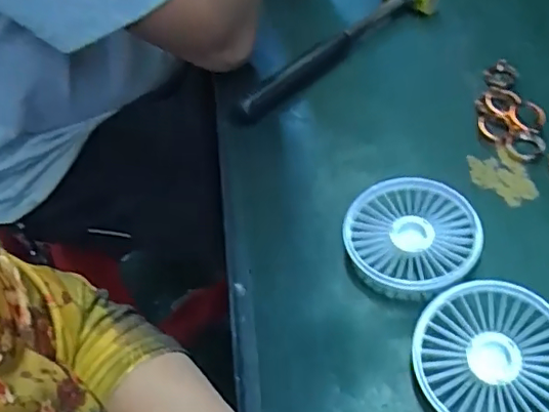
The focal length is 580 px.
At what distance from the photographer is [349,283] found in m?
0.38

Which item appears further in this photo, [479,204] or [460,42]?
[460,42]

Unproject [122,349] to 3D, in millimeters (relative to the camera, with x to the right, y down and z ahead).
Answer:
(-77, 73, 296)

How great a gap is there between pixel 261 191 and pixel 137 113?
0.774 feet

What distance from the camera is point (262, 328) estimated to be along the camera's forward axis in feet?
1.18

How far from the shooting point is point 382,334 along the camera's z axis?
13.68 inches

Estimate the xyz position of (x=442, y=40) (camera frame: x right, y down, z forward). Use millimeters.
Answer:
(170, -166, 583)

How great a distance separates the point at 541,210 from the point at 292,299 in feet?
0.62

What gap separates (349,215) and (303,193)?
0.158 feet

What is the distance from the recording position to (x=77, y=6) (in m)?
0.46

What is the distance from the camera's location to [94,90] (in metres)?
0.59

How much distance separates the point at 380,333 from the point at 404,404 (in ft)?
0.15

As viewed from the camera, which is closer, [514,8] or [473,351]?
[473,351]

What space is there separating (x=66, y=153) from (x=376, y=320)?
43.9cm

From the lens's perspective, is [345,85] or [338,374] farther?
[345,85]

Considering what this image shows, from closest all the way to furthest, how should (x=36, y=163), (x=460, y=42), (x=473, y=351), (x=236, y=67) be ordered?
(x=473, y=351) < (x=236, y=67) < (x=460, y=42) < (x=36, y=163)

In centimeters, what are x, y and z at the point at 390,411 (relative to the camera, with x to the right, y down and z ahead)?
(6.6, 11.6, 31.8)

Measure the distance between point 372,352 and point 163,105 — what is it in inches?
13.97

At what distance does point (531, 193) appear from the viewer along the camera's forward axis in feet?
1.35

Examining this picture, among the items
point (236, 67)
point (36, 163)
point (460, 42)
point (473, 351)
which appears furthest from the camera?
point (36, 163)

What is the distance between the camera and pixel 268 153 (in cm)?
47.1

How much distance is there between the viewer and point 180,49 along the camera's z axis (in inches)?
20.00

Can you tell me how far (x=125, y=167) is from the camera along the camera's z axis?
0.65m
